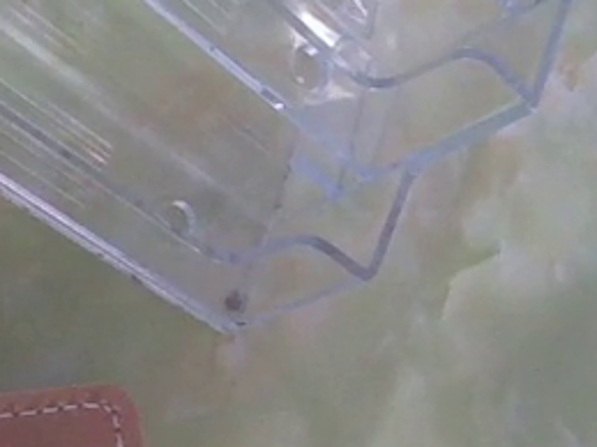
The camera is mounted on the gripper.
**Question:** Measure the straight-line distance from point <146, 144> to point <79, 104>. (in centimeters) Leave out the unit.
**Answer:** 1.3

**Question:** Measure the straight-line distance from point <563, 291> to point <501, 268>. (in centimeters) Leave out the unit.
**Answer:** 2.3

**Question:** Measure the straight-line distance from point <305, 49> to point <314, 199>. (in centimeters) Leave out the unit.
**Answer:** 3.0

**Question:** Check whether the distance from the camera to point <284, 153> is below 40 cm. True or false?
**Answer:** true

**Question:** point <79, 104> or point <501, 268> nearer to camera
**Answer:** point <79, 104>

